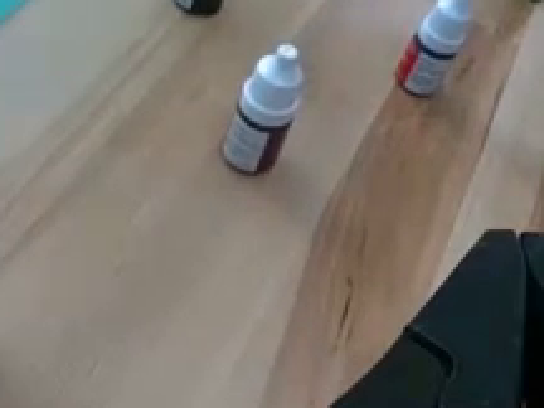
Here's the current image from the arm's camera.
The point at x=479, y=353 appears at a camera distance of 6.9 cm.
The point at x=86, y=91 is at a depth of 28.2 cm.
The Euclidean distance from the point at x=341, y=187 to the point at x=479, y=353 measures 21.6 cm.
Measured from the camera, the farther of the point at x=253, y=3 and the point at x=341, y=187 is the point at x=253, y=3.
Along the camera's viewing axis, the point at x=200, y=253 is 25.4 cm out.
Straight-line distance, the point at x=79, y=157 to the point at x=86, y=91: 2.8 cm.
